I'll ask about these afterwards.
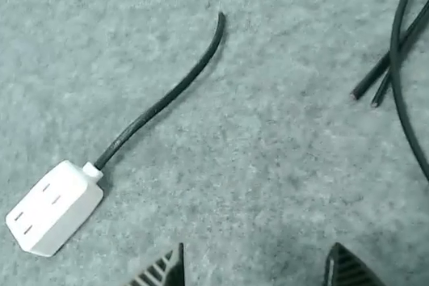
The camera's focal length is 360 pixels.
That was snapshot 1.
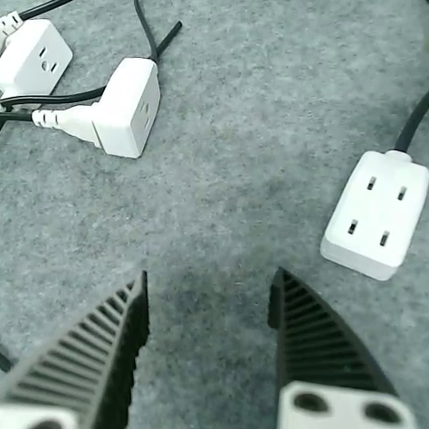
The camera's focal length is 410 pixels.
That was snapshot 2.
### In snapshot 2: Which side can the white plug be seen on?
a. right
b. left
a. right

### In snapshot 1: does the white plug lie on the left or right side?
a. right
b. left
b. left

